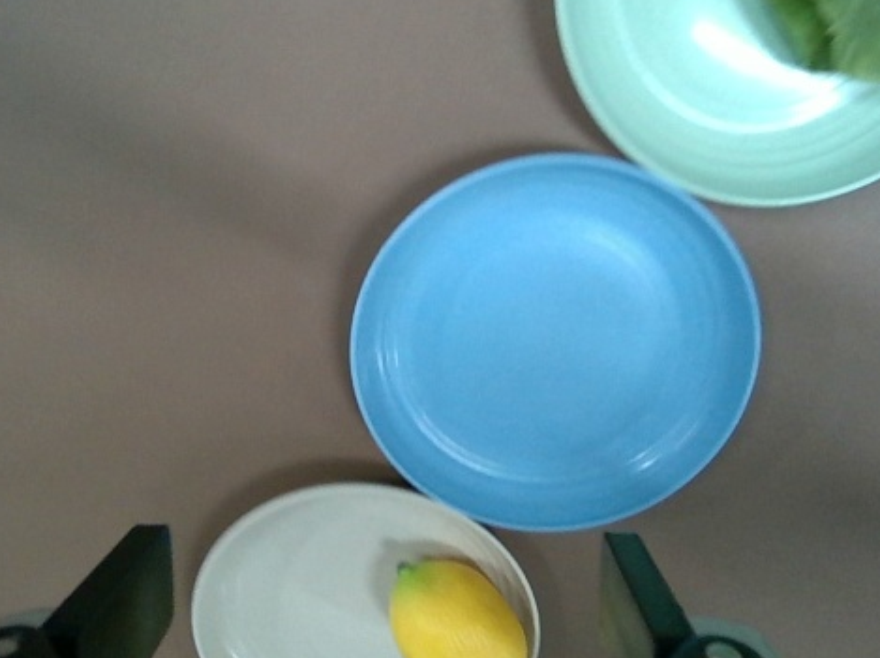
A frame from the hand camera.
Query: Between the blue plate seen at <560, 319> and the lemon seen at <458, 634>, how far is it? A rough figure will do.
Result: Roughly 7 inches.
Query: For my lab report, what is the width of the blue plate seen at <560, 319>? A rough figure will do.
Result: Roughly 8 inches.
